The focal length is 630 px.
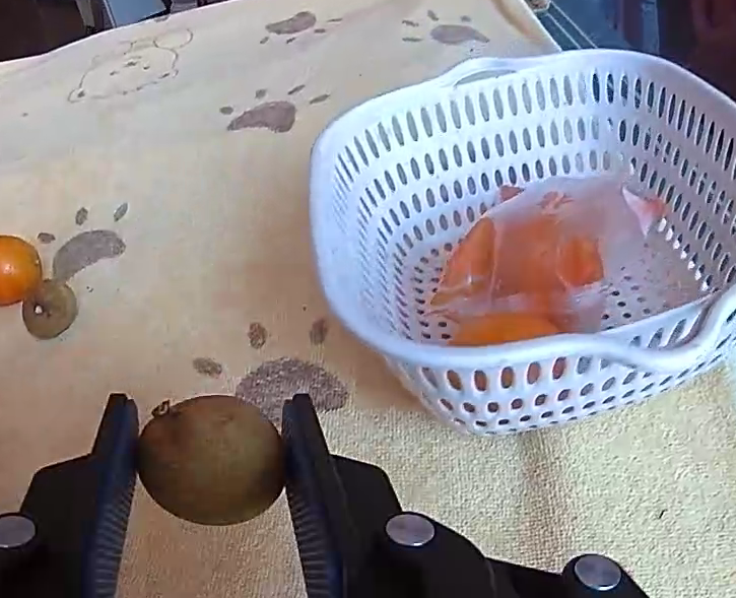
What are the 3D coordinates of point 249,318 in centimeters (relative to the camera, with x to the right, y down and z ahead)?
(-5.2, 0.9, 27.4)

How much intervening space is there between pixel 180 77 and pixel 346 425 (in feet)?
1.138

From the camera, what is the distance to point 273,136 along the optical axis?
0.371 meters

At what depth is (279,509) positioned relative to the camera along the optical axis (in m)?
0.208

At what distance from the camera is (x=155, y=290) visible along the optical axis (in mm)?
294

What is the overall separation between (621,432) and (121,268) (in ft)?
0.823

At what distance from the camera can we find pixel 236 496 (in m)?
0.110

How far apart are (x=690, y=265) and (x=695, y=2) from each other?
0.881m

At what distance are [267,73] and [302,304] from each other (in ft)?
0.769

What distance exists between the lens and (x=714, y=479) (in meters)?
0.185

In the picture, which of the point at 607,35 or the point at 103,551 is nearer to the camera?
the point at 103,551

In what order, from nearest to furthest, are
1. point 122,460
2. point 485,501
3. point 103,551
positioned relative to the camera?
point 103,551
point 122,460
point 485,501

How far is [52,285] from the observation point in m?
0.270

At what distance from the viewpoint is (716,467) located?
0.187 meters

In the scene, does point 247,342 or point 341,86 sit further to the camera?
point 341,86

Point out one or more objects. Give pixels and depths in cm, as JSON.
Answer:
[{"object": "white basket", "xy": [566, 385], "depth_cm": 16.6}, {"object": "brown kiwi", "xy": [210, 458], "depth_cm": 10.9}]

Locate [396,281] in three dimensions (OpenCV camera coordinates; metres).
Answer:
(0.012, -0.007, 0.259)

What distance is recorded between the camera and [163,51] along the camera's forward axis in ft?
1.627
